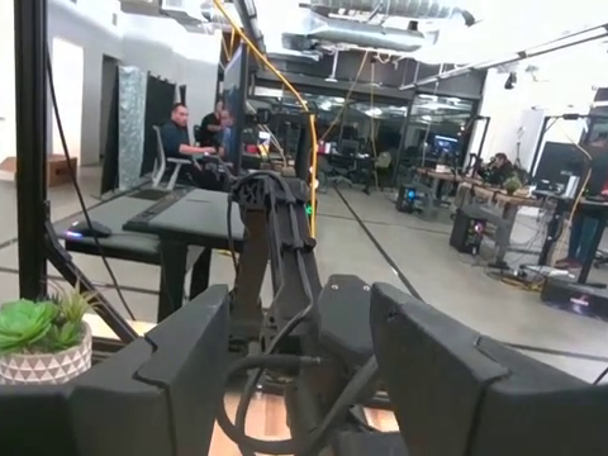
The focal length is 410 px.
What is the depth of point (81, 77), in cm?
542.0
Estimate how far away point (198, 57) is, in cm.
573.7
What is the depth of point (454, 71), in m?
5.766
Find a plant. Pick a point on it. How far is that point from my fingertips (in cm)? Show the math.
Where the fingertips would meet: pixel (303, 300), depth ≈ 10.9 cm
Plant: pixel (32, 327), depth ≈ 56.7 cm
Ahead = object depth - fingertip depth = 56.7 - 10.9 = 45.8 cm
Right of the fingertips ≈ -33.3 cm
Down from the fingertips ≈ 11.7 cm
Distance = sqrt(ahead^2 + right^2 + down^2) = sqrt(45.8^2 + (-33.3)^2 + 11.7^2) = 57.8 cm
